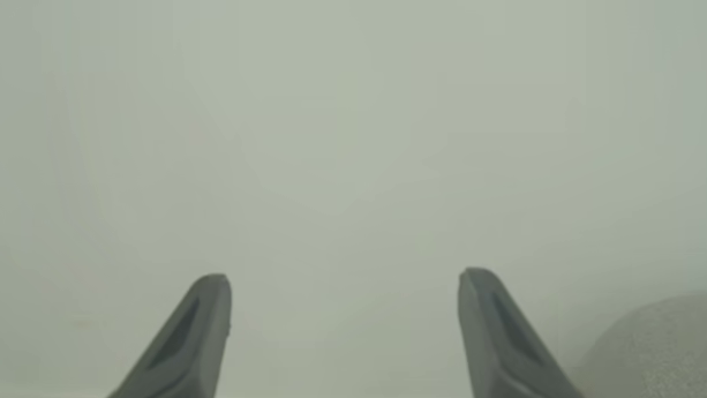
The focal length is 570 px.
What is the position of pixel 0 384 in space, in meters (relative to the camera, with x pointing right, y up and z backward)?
(-0.533, -0.279, -0.817)

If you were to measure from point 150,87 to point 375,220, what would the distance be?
0.867 feet

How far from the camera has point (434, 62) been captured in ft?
1.709

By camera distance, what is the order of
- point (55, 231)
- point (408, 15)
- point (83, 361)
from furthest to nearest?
point (83, 361) → point (55, 231) → point (408, 15)

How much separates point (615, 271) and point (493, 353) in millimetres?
559

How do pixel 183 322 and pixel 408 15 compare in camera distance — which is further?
pixel 408 15

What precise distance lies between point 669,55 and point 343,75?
27.8 cm

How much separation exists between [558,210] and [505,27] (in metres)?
0.185

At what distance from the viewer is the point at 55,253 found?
0.683m

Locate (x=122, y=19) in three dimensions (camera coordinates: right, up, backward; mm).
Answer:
(-220, 171, -543)

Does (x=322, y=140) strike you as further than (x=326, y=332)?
No

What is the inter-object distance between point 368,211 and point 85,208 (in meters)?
0.328

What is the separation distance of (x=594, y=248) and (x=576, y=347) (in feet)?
0.427

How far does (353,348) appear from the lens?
2.250ft

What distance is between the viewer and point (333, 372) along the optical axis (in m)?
0.707

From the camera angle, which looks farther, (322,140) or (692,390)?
(322,140)

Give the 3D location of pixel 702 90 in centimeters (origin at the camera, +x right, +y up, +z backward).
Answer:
(29.5, 9.2, -49.4)

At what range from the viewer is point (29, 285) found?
0.716m

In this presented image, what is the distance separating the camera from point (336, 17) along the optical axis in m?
0.516

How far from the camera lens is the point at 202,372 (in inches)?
3.38

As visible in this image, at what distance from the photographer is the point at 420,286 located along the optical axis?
2.065ft

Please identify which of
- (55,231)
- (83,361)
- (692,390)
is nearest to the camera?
(692,390)

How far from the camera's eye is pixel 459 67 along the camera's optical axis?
0.518 meters
